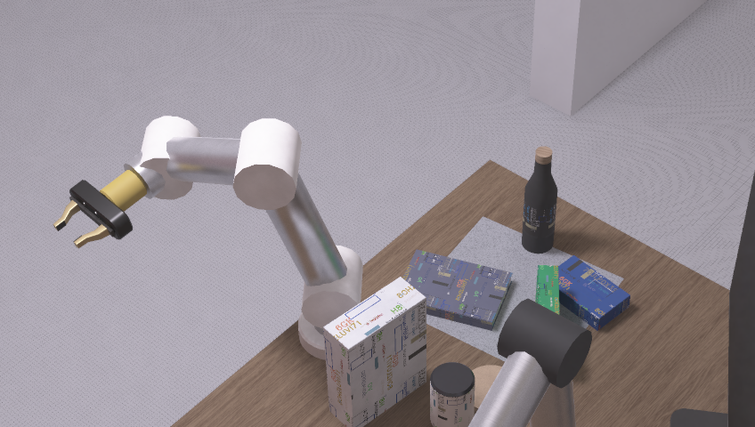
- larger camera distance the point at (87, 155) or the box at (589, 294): point at (87, 155)
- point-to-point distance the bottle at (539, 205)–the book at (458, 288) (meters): 0.21
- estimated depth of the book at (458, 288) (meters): 2.70
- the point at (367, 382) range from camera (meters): 2.44
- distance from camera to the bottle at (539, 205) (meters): 2.70
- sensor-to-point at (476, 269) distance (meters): 2.73
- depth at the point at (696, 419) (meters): 2.49
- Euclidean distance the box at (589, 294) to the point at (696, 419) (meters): 0.31
